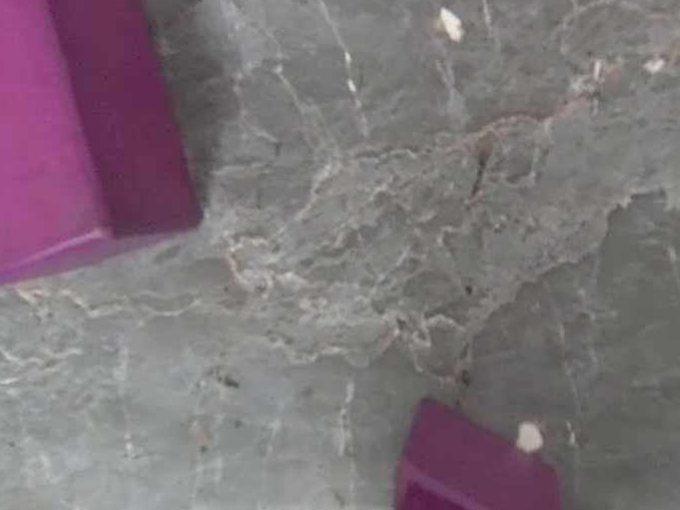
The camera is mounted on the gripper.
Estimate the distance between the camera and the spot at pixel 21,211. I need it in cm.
10.2
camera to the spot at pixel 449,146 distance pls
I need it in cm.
11.5
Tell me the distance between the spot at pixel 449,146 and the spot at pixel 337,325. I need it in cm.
3.5
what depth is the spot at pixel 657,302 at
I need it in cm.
10.9
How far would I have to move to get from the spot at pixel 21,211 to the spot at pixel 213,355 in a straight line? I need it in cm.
4.0
